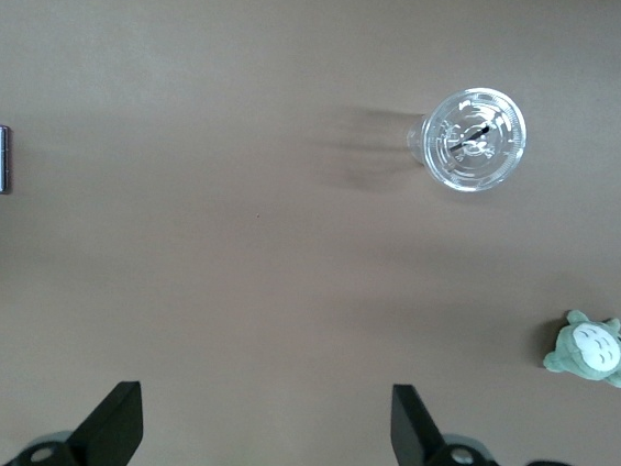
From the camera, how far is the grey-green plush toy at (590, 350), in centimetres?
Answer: Its depth is about 55.7cm.
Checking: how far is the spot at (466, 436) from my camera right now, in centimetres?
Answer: Depth: 65.4cm.
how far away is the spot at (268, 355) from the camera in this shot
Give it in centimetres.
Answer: Depth: 61.4cm.
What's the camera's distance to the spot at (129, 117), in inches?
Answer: Approximately 21.0in.
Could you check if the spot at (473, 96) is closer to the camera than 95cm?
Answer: Yes.
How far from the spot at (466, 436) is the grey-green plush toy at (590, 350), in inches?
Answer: I'd say 8.9in.
